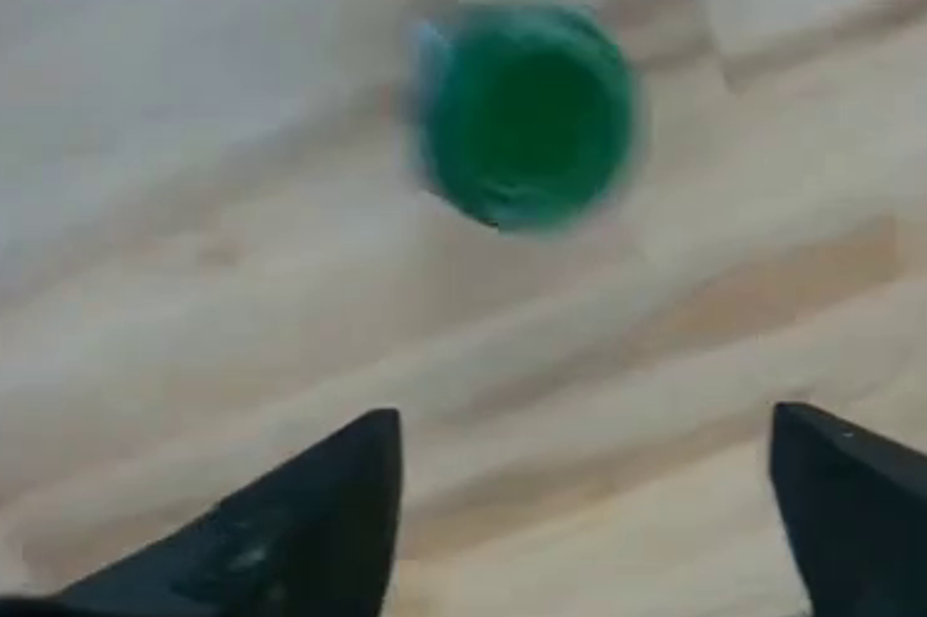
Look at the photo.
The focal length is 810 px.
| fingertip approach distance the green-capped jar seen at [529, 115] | 60 mm |
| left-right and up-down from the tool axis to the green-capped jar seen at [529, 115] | 5 mm left / 36 mm up |
